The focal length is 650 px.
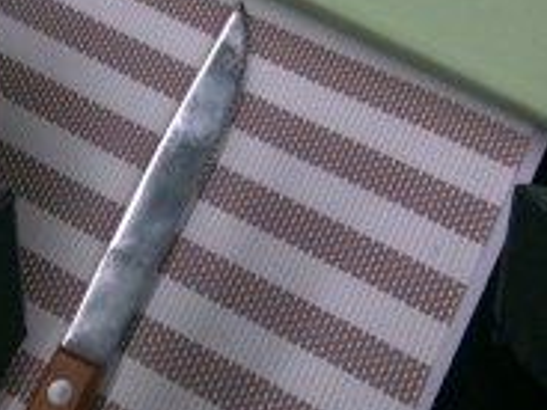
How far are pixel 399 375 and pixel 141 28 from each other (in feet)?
0.401

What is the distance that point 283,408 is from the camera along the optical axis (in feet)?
0.544

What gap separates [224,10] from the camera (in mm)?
192

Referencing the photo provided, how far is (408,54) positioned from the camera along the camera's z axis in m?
0.184

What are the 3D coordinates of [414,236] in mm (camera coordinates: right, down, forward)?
(37, 8, 178)

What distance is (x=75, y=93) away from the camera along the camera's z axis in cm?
18.4

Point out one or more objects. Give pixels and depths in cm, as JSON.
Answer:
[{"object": "wooden-handled knife", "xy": [159, 188], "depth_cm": 17.4}]

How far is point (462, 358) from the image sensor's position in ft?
0.565

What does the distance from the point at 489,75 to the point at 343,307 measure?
0.257ft

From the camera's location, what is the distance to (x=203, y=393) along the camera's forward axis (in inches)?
6.52

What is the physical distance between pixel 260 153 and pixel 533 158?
0.247ft

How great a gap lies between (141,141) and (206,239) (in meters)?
0.034

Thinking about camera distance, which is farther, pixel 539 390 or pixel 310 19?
pixel 310 19

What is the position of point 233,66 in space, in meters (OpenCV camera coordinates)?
(-0.012, -0.039, 0.181)

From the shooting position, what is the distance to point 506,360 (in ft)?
0.567

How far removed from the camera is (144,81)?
18.6 cm

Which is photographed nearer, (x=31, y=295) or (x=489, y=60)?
(x=31, y=295)
